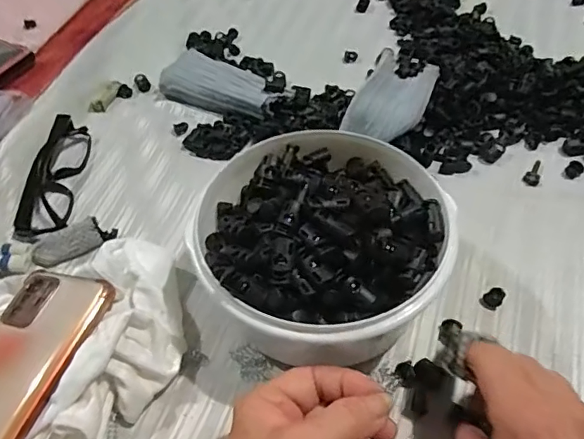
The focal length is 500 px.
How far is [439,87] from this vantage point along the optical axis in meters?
0.466

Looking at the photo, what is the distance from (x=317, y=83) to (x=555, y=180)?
9.25 inches

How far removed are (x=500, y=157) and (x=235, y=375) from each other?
295 mm

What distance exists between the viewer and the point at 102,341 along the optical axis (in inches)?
11.74

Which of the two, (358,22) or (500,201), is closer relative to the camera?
(500,201)

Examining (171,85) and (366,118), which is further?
(171,85)

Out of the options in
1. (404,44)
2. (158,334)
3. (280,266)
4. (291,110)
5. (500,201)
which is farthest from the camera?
(404,44)

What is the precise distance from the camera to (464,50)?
49.9 cm

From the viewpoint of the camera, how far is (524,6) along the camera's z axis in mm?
600

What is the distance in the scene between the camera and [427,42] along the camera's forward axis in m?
0.540

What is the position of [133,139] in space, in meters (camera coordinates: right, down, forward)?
(-0.153, -0.075, 0.478)

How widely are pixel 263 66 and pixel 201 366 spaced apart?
33.2 centimetres

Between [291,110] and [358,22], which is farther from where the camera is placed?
[358,22]

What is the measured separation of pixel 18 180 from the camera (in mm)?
414

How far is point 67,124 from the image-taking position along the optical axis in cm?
46.4

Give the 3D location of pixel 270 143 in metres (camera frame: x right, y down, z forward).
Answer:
(-0.016, -0.052, 0.353)

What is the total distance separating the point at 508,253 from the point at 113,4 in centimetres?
57.0

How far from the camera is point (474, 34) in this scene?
1.717ft

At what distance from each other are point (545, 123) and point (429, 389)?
274mm

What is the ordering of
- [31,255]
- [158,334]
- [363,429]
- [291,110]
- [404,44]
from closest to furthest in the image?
[363,429], [158,334], [31,255], [291,110], [404,44]

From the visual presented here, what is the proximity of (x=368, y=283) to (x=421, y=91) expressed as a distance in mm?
220

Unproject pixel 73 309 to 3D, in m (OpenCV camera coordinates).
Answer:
(-0.141, 0.059, 0.314)

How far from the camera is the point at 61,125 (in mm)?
460
